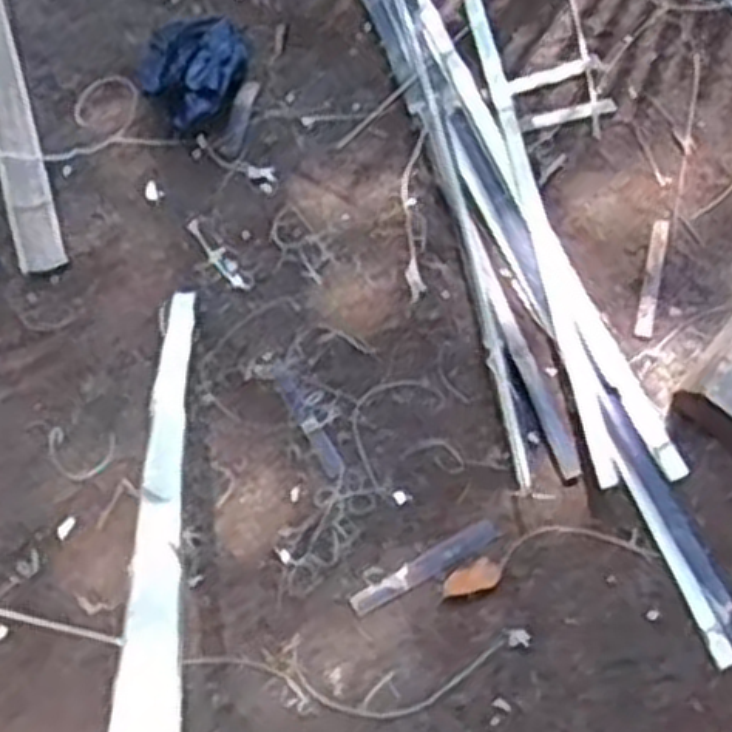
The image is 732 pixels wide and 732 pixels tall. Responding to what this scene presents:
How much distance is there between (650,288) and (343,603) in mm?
648

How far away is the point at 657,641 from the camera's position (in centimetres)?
144.0

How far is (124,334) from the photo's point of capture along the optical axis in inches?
68.98

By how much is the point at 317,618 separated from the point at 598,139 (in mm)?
864

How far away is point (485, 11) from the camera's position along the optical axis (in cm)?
192.6

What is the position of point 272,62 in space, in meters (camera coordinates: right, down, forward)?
(-0.148, -0.499, 1.912)

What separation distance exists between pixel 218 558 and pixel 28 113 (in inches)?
31.76

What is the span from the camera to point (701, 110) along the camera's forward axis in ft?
5.848

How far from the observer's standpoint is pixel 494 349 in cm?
160.8

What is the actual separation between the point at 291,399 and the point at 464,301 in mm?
291

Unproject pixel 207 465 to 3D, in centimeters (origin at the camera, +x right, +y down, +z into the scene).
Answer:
(-21.8, 14.1, 163.6)

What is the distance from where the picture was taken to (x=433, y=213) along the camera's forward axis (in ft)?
5.733

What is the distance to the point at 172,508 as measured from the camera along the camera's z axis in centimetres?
82.6

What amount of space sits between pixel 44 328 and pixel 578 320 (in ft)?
2.617

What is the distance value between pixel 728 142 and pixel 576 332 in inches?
16.78

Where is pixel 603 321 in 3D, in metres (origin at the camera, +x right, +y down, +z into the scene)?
(0.353, -0.065, 1.654)

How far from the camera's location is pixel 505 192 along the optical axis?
1.745 m

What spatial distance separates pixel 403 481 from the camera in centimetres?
158.9
